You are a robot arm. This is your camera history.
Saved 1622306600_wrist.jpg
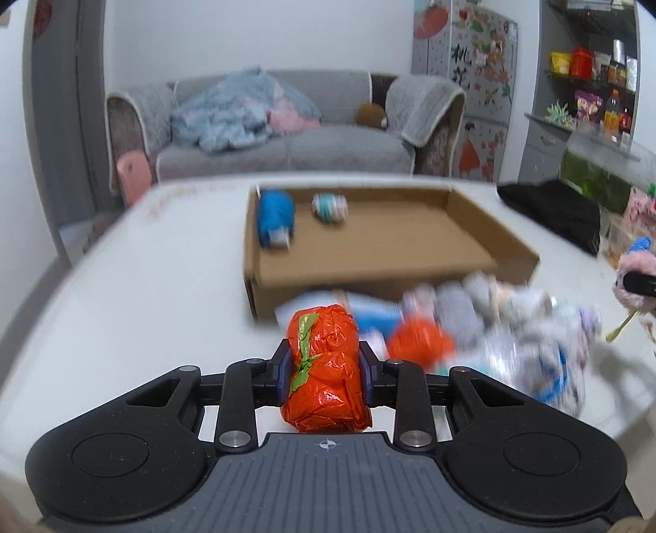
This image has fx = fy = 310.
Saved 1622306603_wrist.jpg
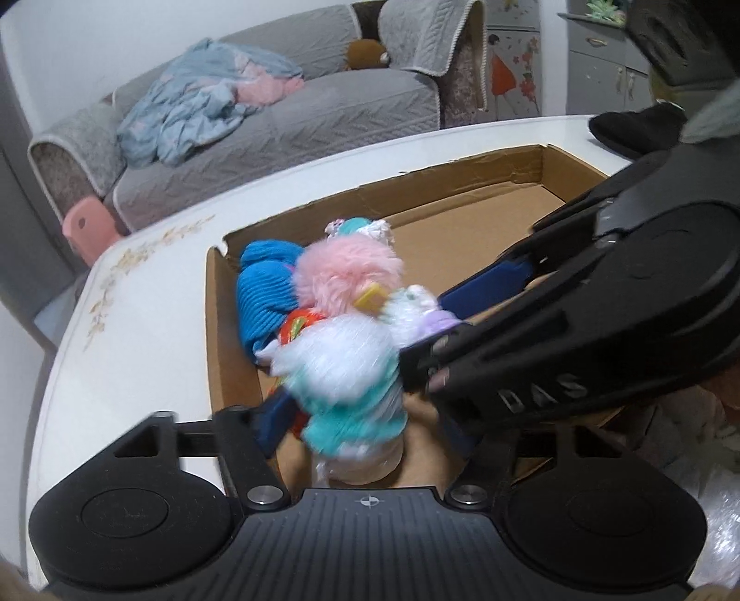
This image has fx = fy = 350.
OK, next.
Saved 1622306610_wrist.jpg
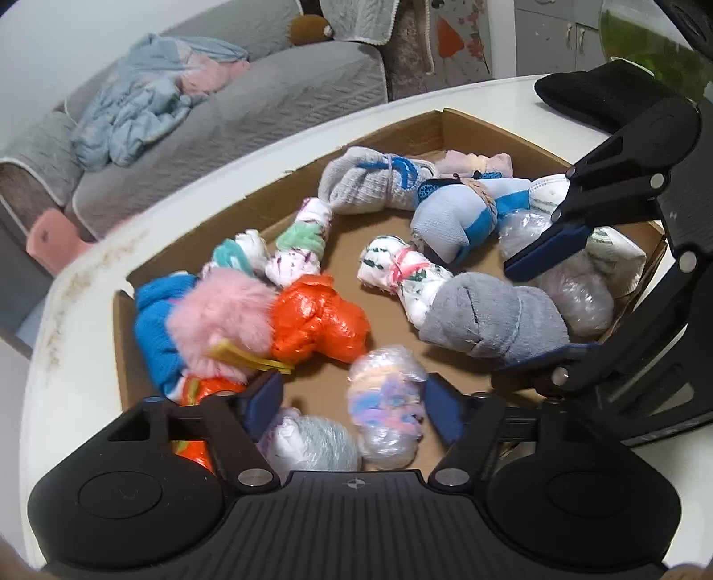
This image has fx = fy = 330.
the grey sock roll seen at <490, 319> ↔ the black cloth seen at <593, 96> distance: 37.4 centimeters
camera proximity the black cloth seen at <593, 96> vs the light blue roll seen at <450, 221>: The light blue roll
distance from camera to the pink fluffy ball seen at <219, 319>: 15.8 centimeters
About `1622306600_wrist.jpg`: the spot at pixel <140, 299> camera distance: 28.8 centimeters
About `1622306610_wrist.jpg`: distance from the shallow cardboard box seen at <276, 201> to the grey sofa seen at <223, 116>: 85.4 centimeters
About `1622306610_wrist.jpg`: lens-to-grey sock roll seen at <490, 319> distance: 14.2 centimeters
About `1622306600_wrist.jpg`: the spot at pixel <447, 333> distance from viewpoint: 23.1 centimeters
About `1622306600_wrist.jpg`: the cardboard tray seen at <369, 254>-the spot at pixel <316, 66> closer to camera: The cardboard tray seen at <369, 254>
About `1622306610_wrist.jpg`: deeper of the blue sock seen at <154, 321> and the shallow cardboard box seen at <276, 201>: The shallow cardboard box
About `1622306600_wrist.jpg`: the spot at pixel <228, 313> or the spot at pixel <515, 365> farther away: The spot at pixel <228, 313>
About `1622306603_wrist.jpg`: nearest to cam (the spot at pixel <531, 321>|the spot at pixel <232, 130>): The spot at pixel <531, 321>
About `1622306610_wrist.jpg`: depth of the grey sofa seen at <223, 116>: 85.7 centimeters
